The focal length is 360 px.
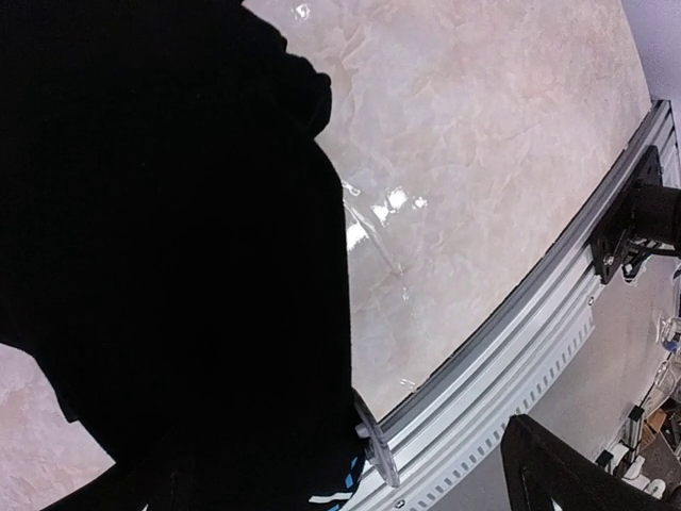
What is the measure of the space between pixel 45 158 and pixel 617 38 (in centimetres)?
50.1

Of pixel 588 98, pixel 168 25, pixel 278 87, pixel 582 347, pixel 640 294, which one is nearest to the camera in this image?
pixel 168 25

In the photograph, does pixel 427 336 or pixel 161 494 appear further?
pixel 427 336

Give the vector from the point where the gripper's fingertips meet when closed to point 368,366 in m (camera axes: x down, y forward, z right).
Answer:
(0.021, 0.140, 0.018)

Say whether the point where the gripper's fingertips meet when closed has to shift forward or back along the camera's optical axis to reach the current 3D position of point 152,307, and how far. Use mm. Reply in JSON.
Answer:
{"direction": "forward", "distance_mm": 60}

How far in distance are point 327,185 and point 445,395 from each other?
7.53 inches

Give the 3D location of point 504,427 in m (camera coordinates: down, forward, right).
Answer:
(0.173, 0.318, 0.164)

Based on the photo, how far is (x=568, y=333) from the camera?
12.89 inches

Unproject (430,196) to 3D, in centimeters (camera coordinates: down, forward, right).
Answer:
(-3.4, 22.2, 5.5)

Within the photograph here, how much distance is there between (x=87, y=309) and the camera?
139 mm

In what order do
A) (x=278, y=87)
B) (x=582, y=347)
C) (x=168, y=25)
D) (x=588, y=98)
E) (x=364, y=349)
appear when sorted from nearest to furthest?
(x=168, y=25) → (x=278, y=87) → (x=364, y=349) → (x=588, y=98) → (x=582, y=347)

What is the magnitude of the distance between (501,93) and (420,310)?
16.1cm

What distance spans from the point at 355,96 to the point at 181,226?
0.368ft

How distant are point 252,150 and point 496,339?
0.768 feet

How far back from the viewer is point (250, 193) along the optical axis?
6.51 inches

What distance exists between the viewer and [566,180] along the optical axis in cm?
27.7

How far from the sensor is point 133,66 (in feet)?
0.433

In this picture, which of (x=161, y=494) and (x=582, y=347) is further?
(x=582, y=347)

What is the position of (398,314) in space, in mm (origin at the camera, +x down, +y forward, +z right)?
(39, 232, 37)

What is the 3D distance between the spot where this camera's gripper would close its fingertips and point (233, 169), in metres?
0.122

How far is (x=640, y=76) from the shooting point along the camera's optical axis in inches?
12.38

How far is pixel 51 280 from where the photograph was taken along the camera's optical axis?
130 millimetres

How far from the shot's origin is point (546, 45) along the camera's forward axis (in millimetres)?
239

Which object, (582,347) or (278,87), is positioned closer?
(278,87)

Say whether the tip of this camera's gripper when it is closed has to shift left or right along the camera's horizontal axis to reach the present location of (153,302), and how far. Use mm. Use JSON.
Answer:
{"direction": "left", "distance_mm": 84}

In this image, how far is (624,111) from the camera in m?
0.306

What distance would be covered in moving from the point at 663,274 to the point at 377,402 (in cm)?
52.6
